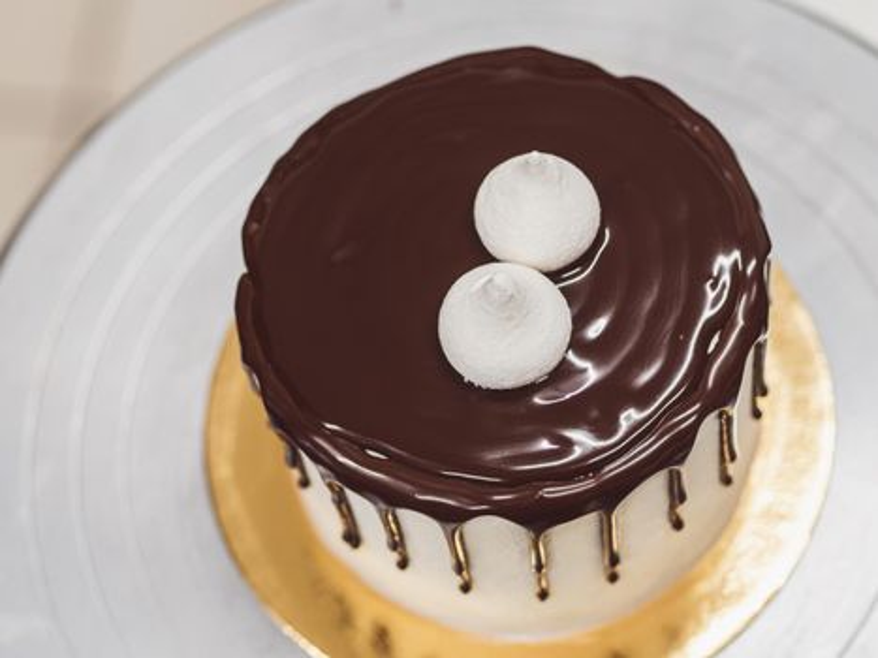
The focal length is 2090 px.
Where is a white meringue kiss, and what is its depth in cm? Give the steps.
Position in the image: (504, 326)
Edge pixels: (439, 328), (570, 324)
Span in the image = √((570 − 439)² + (328 − 324)²) = 131 px
Real span ≈ 3.9 cm
Depth = focal length × real span / span in the image = 2090 × 3.9 / 131 = 62.2 cm
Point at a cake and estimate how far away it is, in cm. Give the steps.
Position in the image: (463, 386)
Edge pixels: (469, 59), (553, 634)
Span in the image = √((553 − 469)² + (634 − 59)²) = 581 px
Real span ≈ 18.1 cm
Depth = focal length × real span / span in the image = 2090 × 18.1 / 581 = 65.1 cm
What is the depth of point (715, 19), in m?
0.820
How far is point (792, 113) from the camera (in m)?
0.795
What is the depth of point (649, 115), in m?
0.679
